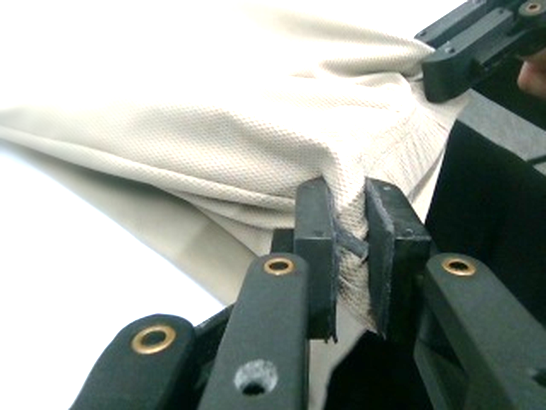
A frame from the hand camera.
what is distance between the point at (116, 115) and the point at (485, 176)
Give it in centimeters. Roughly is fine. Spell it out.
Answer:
twenty-seven centimetres
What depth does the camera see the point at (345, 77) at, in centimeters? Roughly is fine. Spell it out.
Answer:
seventeen centimetres
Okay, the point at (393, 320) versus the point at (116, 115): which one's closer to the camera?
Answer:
the point at (393, 320)
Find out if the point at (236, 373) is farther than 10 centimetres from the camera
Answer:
no
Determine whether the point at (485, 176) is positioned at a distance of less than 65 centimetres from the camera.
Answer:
yes
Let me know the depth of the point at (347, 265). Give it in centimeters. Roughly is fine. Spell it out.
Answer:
ten centimetres
